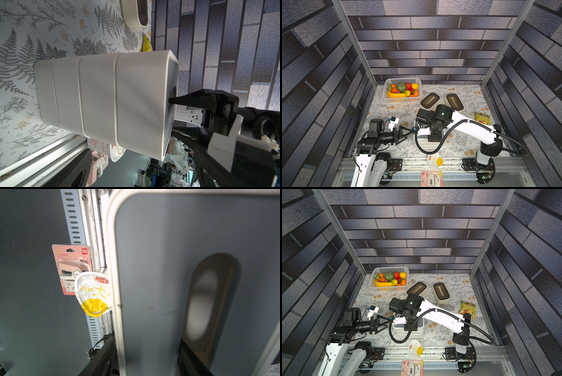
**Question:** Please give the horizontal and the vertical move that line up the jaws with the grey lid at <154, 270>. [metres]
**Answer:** 0.01 to the right and 0.07 up

